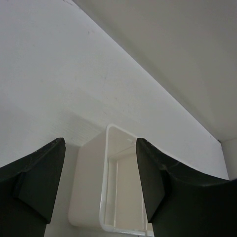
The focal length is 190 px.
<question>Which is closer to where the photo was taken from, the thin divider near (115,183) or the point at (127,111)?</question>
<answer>the thin divider near (115,183)</answer>
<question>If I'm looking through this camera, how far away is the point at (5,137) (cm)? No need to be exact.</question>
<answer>26 cm</answer>
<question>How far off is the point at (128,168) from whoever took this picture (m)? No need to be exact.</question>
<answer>0.36 m</answer>
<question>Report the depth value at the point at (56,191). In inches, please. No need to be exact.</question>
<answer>5 in</answer>
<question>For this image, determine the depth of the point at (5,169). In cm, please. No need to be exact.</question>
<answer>8 cm</answer>
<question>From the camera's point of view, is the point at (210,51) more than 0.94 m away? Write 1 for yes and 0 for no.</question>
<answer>0</answer>
